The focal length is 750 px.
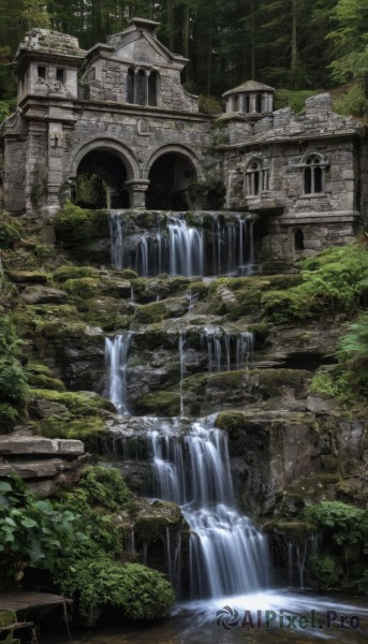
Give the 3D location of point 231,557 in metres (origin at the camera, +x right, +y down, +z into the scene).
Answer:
(0.79, 3.95, 12.59)

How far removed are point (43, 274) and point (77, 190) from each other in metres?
16.7

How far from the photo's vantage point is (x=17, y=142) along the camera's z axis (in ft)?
87.7

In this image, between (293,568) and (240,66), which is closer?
(293,568)

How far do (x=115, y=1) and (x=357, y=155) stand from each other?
18.2 meters

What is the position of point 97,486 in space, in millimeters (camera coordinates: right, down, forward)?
(-1401, 2656, 12102)

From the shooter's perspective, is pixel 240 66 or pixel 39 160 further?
pixel 240 66

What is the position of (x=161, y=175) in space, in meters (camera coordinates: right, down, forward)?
(-0.95, -6.16, 31.58)

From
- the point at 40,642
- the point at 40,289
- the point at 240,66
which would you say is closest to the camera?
the point at 40,642

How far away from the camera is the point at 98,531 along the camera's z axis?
37.0 ft

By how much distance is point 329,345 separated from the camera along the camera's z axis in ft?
58.1

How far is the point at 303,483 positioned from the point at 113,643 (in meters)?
5.41

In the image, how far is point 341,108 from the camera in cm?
2766

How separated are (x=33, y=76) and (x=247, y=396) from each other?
15.5 meters

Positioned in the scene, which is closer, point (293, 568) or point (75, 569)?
point (75, 569)

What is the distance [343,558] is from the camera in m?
12.9

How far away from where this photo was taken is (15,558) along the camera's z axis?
9.72 metres

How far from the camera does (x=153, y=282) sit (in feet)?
71.3

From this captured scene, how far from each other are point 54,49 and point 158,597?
2108cm

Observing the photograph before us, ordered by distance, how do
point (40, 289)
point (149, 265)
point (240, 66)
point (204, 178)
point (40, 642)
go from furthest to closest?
1. point (240, 66)
2. point (204, 178)
3. point (149, 265)
4. point (40, 289)
5. point (40, 642)

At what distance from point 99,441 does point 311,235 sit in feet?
50.7

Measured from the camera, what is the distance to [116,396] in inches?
686

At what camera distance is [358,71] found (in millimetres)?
24062
